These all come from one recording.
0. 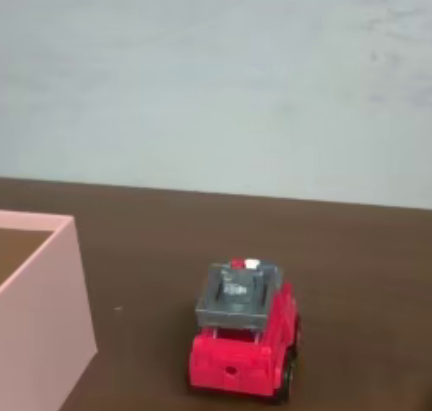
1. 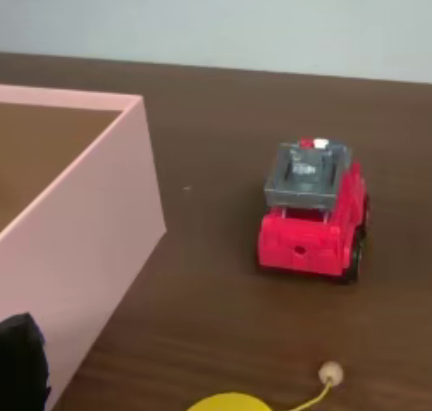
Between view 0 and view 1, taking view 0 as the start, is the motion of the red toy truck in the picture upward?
yes
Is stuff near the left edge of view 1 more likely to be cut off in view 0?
yes
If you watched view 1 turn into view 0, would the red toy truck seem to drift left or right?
left
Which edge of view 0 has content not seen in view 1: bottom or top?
top
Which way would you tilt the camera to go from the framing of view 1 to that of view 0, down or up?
up
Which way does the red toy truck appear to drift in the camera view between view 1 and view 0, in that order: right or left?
left
